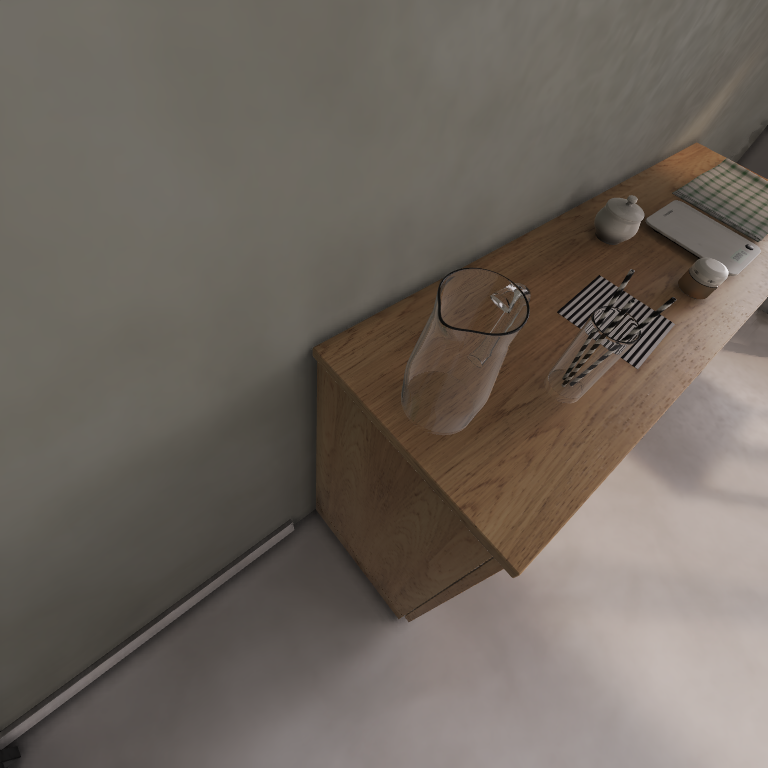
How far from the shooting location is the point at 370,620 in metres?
1.16

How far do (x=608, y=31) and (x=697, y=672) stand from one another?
154.6 centimetres

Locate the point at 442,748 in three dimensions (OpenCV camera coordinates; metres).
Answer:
(0.141, 0.881, 1.032)

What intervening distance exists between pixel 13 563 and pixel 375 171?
664 millimetres

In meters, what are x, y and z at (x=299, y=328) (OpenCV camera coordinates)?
(-0.119, -0.078, 0.602)

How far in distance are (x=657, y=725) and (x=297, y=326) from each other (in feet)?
4.55

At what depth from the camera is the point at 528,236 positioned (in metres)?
0.89

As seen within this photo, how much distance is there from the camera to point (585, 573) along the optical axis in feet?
4.31

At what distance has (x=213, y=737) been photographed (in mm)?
988

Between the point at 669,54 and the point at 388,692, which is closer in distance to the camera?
the point at 669,54

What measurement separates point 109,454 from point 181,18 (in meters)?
0.45

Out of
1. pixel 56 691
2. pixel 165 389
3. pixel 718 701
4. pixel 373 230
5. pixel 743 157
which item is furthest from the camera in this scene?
pixel 743 157

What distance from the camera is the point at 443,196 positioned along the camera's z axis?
0.61 m

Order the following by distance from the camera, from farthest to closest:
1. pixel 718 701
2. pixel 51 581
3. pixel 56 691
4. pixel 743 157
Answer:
pixel 743 157, pixel 718 701, pixel 56 691, pixel 51 581

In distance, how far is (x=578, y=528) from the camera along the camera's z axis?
1.39 m

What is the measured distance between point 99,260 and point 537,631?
4.419 feet

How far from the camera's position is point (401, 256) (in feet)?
2.13

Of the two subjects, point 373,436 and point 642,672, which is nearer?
point 373,436

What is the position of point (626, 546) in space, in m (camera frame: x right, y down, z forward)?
(0.784, 0.525, 1.380)

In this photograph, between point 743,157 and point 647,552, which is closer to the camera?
point 647,552

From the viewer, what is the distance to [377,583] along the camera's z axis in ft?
3.80

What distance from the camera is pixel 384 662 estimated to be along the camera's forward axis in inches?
43.88

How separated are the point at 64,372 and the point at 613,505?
1570mm
